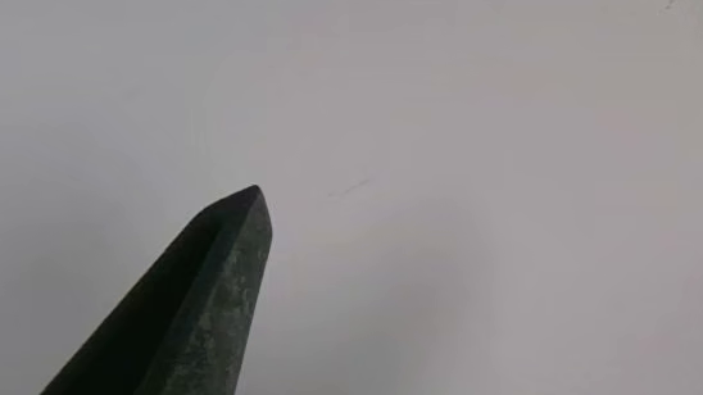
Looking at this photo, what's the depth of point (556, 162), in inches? 10.9 in or so.
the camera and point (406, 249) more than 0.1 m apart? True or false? True.
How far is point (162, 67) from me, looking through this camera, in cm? Around 32.1 cm.
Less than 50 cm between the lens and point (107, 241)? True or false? True.
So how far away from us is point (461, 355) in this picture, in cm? 27.2 cm.
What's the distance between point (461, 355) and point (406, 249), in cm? Around 4.1 cm.
